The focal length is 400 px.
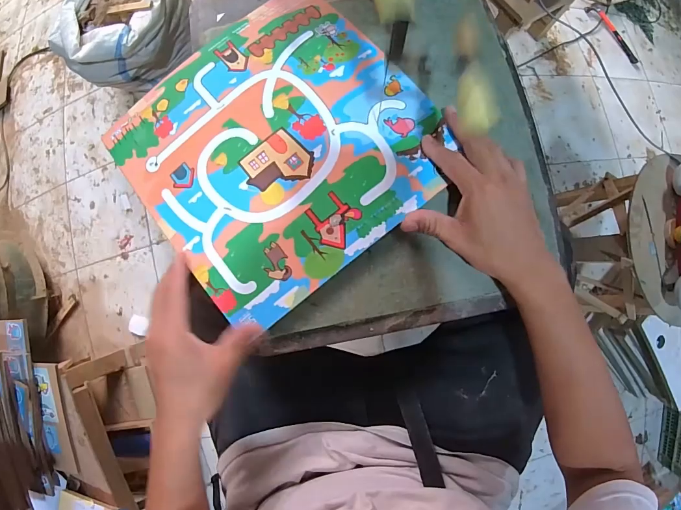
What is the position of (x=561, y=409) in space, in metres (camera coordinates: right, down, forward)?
(0.211, 0.140, 0.317)

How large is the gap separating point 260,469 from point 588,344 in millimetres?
385

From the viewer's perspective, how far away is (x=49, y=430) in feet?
1.835

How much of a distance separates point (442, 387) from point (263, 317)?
221 millimetres

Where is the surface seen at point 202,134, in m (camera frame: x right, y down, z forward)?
(-0.144, -0.131, 0.394)

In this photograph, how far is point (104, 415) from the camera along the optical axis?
89.4cm

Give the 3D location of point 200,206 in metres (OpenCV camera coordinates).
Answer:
(-0.141, -0.052, 0.391)

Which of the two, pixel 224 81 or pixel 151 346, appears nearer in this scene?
pixel 151 346

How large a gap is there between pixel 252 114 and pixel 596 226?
1021 mm

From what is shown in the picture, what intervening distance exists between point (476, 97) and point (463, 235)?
0.453 ft

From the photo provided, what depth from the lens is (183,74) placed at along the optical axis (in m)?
0.400

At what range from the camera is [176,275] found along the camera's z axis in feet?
1.170

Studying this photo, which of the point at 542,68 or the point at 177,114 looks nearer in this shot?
the point at 177,114

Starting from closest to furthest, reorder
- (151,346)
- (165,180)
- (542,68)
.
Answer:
(151,346) < (165,180) < (542,68)

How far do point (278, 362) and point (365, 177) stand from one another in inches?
9.88

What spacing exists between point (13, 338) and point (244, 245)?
562mm

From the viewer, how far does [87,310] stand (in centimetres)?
108.6

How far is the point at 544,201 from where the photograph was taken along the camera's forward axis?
1.277 feet

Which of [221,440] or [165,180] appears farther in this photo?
[221,440]

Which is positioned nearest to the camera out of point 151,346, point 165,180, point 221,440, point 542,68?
point 151,346

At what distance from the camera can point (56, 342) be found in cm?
105.3

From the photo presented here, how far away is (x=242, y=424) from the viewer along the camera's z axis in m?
0.469

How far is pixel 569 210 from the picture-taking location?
0.730 m
